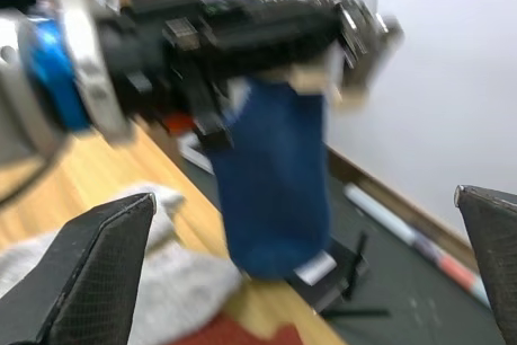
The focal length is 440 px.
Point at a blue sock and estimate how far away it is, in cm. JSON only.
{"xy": [272, 176], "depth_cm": 30.0}
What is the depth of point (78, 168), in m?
0.494
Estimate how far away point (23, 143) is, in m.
0.187
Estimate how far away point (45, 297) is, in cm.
6.3
